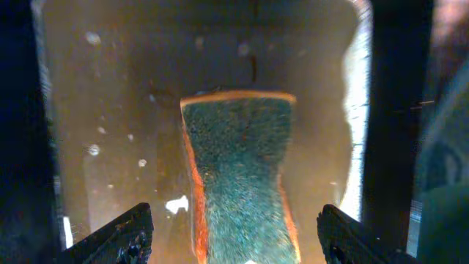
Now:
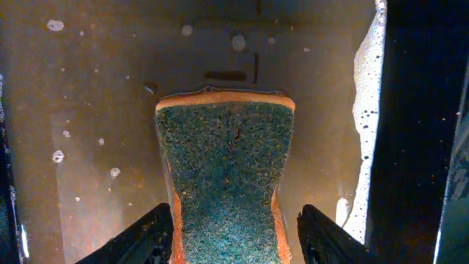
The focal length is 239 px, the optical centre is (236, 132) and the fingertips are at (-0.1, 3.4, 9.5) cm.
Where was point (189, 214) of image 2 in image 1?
[211, 192]
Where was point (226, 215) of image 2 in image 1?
[240, 194]
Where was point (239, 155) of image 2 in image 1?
[250, 142]
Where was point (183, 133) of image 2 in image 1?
[204, 125]
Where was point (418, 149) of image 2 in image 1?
[400, 134]
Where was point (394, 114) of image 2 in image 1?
[381, 105]
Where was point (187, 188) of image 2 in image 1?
[209, 170]
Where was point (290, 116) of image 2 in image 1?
[290, 108]
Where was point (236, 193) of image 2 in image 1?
[248, 175]
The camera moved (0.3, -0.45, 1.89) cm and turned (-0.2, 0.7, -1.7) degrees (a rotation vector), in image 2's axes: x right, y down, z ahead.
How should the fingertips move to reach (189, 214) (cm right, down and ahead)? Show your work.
Match in image 1: (211, 192)
Lens distortion: small
With the camera's turn undone = (211, 192) rotated by (0.2, -0.7, 1.7) degrees = (206, 190)
Shift in y = 190 - 214 = -24 px
Pixels from centre = 190 - 132 = 58 px
Depth = (focal length * move down - pixels from centre * move ahead) / shift = (239 * (-0.45) - 58 * 1.89) / (-24) = (-107.55 - 109.62) / (-24) = -217.17 / (-24) = 9.0 cm
Right of the camera = (x - centre x) * depth / focal length = (189 - 236) * 9.0 / 239 = -1.8 cm
Down from the camera = (y - centre y) * depth / focal length = (214 - 132) * 9.0 / 239 = 3.1 cm
Offset = (right, down, depth) - fingertips = (-1.8, 3.1, 9.0) - (-0.1, 3.4, 9.5) = (-1.7, -0.3, -0.5) cm
Would the fingertips close on that exact spot? yes
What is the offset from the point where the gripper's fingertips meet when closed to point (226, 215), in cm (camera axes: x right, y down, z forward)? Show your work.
Match in image 1: (240, 194)
Lens distortion: small
With the camera's turn undone = (240, 194) rotated by (0.2, -0.7, 1.7) degrees = (235, 193)
Shift in y = 193 - 215 = -22 px
Pixels from centre = 193 - 132 = 61 px
Depth = (focal length * move down - pixels from centre * move ahead) / shift = (239 * (-0.45) - 61 * 1.89) / (-22) = (-107.55 - 115.29) / (-22) = -222.84 / (-22) = 10.1 cm
Right of the camera = (x - centre x) * depth / focal length = (226 - 236) * 10.1 / 239 = -0.4 cm
Down from the camera = (y - centre y) * depth / focal length = (215 - 132) * 10.1 / 239 = 3.5 cm
Offset = (right, down, depth) - fingertips = (-0.4, 3.5, 10.1) - (-0.1, 3.4, 9.5) = (-0.3, 0.1, 0.6) cm
Would the fingertips close on that exact spot? yes
